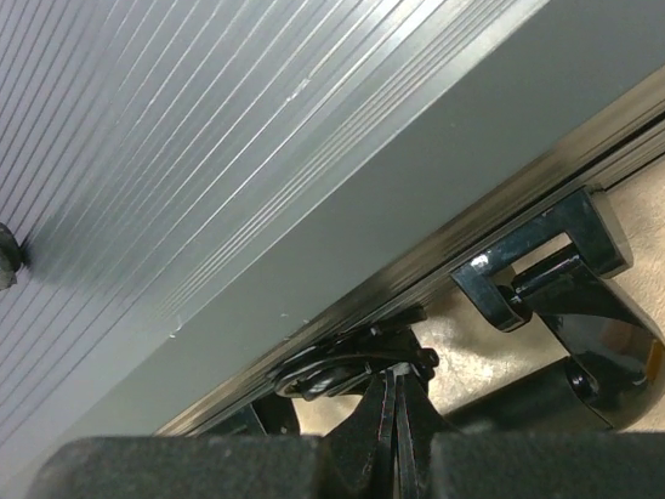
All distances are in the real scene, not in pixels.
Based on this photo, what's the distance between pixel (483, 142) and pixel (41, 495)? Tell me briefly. That's roughly 59 millimetres.
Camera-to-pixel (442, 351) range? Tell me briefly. Somewhere near 181 millimetres.
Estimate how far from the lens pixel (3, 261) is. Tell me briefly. 148 millimetres, roughly.
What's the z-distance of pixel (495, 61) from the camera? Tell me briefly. I'd say 63 millimetres.
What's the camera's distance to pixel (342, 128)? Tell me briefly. It's about 78 millimetres away.
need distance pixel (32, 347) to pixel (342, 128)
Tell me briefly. It comes to 122 millimetres.
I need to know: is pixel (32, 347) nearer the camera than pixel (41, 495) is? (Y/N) N
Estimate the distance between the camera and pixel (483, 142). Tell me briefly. Its depth is about 69 millimetres.
